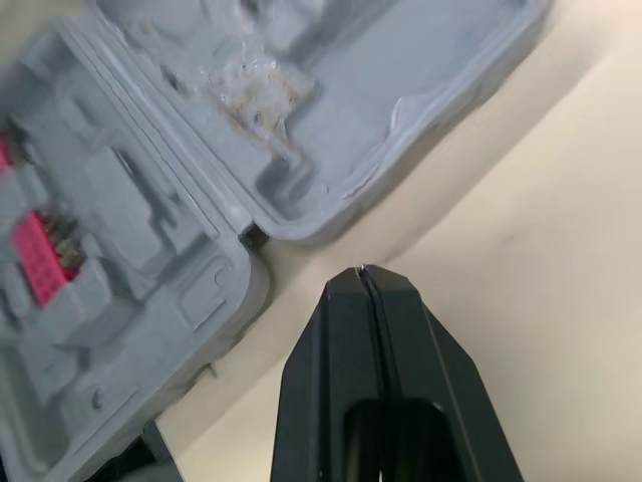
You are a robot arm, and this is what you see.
1. whats closer to the camera the surface at (187,30) or the surface at (356,194)
The surface at (356,194)
2. whats closer to the camera the surface at (315,274) or the surface at (176,128)
The surface at (315,274)
3. whats closer to the camera the surface at (413,143) or the surface at (197,39)
The surface at (413,143)
4. The surface at (526,55) — depth?
~12.1cm
5. how far is the surface at (413,143) from the surface at (176,128) in real life
~9.7cm
6. Could you tell me how far apart the surface at (197,39) and the surface at (187,30) really are?
~1.0cm
7. Estimate the distance that separates the surface at (356,194) and the surface at (526,55).
~6.8cm
